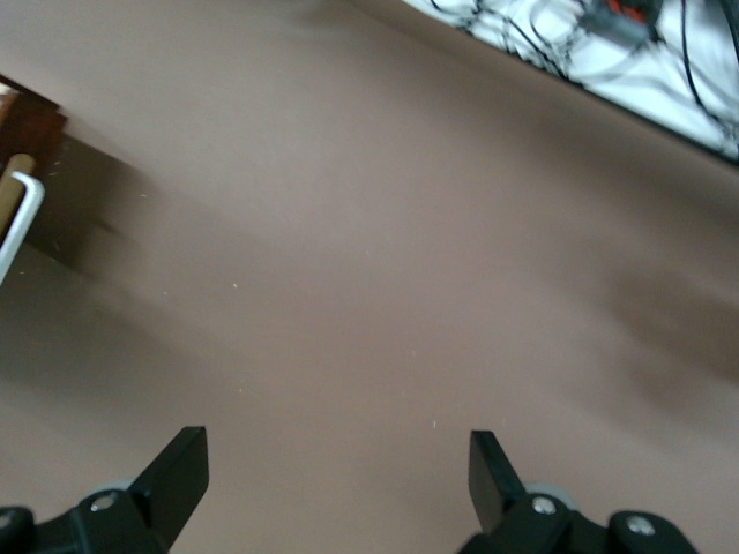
[INFO] depth to the point at 574,387 (cm): 59
[INFO] viewer distance to the point at 664,207 (cm): 58
[INFO] the point at 386,284 camera distance (cm): 61
[INFO] camera-to-point at 151,129 distance (cm): 63
